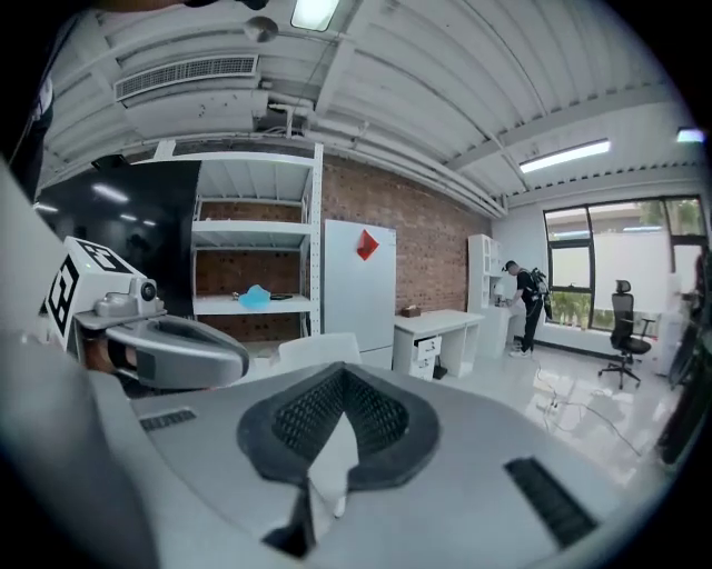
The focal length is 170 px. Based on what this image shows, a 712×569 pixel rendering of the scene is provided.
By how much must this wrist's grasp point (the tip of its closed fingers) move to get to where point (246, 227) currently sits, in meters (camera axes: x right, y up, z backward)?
(-0.502, 0.345, -0.639)

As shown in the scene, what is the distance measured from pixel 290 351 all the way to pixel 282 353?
4.7 centimetres

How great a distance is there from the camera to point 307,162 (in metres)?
0.84

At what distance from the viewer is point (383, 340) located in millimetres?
1156

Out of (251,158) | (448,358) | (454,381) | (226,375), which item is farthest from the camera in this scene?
(448,358)

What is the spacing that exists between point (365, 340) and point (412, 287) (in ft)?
4.03

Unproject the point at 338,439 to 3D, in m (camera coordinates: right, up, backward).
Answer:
(-0.052, -0.875, -0.753)

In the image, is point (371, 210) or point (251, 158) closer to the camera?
point (251, 158)

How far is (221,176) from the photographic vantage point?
842 mm

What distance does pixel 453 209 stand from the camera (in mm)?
2362

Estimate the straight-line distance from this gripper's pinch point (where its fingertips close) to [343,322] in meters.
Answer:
0.94

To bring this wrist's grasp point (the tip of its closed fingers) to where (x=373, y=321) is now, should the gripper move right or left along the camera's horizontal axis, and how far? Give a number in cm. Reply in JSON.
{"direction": "right", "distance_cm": 17.7}

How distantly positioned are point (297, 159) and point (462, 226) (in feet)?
9.16

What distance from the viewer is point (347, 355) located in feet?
3.07

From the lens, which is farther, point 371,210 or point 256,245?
point 371,210

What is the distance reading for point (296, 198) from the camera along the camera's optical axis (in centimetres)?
134.1

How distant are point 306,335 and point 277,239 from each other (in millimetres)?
815

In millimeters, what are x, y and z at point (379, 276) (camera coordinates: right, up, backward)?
(214, 61, -1118)

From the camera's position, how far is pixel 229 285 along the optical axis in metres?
1.28

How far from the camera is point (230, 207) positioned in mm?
1228

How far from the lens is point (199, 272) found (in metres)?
1.16

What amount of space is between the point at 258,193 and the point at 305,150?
29.40 inches

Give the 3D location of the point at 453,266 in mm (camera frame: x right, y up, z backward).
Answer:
(1651, 300, -2379)

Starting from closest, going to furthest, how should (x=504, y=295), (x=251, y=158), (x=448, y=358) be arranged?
(x=251, y=158) → (x=448, y=358) → (x=504, y=295)

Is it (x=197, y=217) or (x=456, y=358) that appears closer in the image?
(x=197, y=217)

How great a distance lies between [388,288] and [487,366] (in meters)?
2.12

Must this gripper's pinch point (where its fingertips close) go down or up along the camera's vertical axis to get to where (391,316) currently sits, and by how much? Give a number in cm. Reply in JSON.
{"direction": "down", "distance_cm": 16.9}
